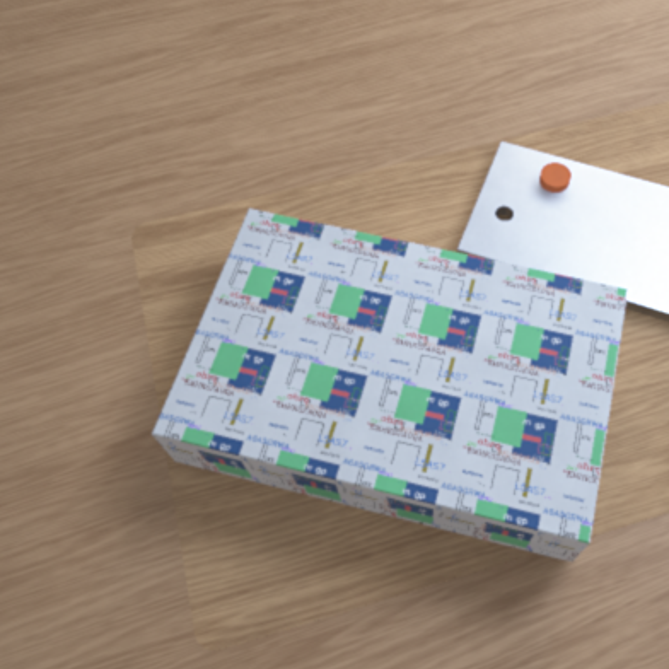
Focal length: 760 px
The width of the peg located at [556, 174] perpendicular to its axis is 22 mm.
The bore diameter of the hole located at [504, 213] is 13 mm.
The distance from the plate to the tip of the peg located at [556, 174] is 7 mm.
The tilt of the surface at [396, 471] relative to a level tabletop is 0°.
